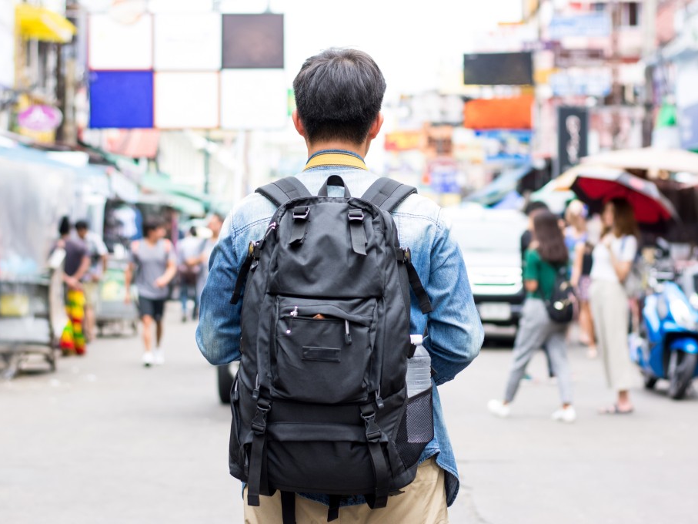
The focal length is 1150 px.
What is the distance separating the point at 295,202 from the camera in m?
2.51

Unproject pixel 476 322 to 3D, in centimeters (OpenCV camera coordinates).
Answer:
(30, 14, 275)

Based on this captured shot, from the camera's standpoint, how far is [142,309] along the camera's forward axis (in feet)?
45.1

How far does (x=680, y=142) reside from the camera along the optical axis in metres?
25.3

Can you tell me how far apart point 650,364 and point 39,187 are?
825 centimetres

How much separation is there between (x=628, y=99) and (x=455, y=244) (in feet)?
117

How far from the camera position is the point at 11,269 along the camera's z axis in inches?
540

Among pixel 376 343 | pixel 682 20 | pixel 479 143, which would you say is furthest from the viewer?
pixel 479 143

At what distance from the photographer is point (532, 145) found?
139ft

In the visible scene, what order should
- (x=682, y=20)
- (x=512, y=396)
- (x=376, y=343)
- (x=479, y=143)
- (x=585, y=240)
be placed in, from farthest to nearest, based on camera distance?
1. (x=479, y=143)
2. (x=682, y=20)
3. (x=585, y=240)
4. (x=512, y=396)
5. (x=376, y=343)

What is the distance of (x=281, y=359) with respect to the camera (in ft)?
7.86

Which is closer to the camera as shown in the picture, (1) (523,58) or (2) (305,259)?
(2) (305,259)

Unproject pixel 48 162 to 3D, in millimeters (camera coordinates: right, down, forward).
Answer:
(-3940, -1298, 15126)

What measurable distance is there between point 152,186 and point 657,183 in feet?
65.9

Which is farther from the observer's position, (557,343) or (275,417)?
(557,343)

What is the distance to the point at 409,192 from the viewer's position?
8.83 feet

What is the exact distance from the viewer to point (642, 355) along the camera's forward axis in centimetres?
1136

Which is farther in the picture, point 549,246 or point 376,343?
point 549,246

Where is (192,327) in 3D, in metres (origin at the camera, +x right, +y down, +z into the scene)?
(-2.90, 1.20, 21.28)

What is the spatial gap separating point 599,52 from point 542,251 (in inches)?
929

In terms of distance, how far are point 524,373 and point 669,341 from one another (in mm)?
1929

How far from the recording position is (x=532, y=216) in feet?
33.9

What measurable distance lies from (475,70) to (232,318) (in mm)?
16231
